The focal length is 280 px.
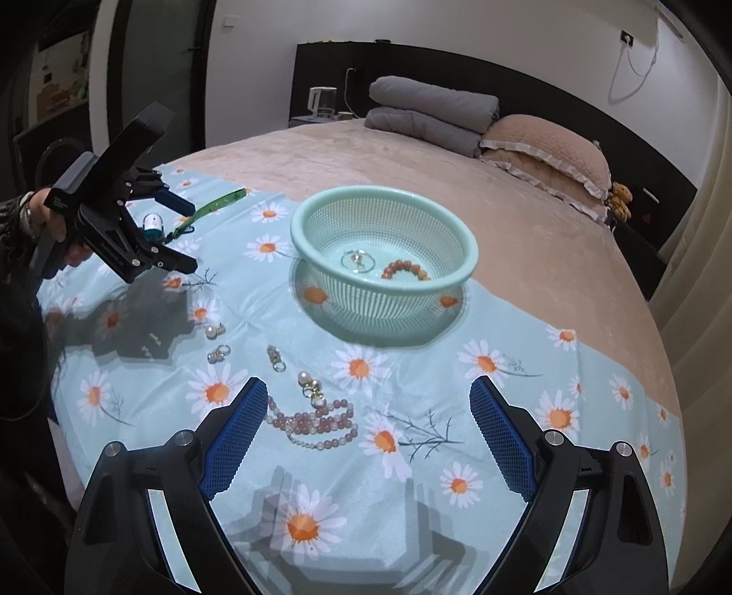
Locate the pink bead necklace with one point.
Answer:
(315, 421)

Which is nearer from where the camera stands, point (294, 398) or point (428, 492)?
point (428, 492)

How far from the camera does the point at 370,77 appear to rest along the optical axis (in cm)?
146.0

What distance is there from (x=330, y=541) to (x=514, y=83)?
73.71 inches

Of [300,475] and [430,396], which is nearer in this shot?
[300,475]

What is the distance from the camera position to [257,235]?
375 mm

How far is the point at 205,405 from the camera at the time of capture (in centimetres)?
20.0

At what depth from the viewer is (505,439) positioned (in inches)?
3.12

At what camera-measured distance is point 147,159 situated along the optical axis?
1204 millimetres

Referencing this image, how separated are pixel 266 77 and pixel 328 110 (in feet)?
2.22

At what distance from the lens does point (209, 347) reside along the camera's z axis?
0.24m

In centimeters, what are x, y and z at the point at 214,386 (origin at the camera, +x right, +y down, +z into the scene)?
(-13.2, 7.2, 21.5)

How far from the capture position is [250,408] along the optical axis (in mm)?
96

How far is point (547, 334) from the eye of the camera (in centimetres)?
31.7

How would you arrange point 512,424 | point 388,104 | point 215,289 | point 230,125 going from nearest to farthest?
point 512,424
point 215,289
point 388,104
point 230,125

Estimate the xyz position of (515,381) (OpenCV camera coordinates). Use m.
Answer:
(0.158, 0.081, 0.258)

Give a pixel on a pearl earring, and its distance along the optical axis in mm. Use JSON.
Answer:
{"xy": [214, 329], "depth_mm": 258}

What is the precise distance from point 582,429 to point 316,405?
0.28 m

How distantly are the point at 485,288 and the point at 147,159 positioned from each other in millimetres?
1973
